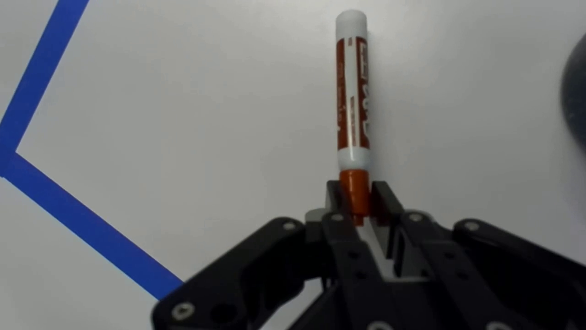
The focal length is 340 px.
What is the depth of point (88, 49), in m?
0.248
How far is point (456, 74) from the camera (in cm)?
19.6
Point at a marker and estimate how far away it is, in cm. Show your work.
Position in the image: (353, 140)
Opposite edges: (337, 118), (368, 117)
Apparent span = sqrt((368 - 337)^2 + (118 - 117)^2) = 31 px
Physical span: about 1.6 cm
Depth = focal length * physical span / apparent span = 340 * 1.6 / 31 = 17.5 cm
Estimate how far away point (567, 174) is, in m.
0.186
